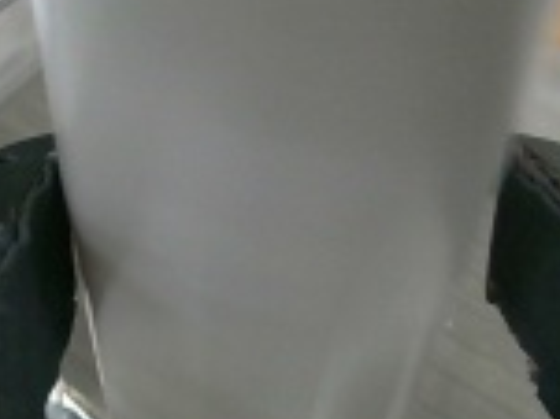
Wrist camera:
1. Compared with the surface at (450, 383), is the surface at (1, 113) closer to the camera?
No.
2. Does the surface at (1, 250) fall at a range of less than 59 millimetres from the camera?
No.
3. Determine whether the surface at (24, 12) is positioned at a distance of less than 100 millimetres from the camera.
No.
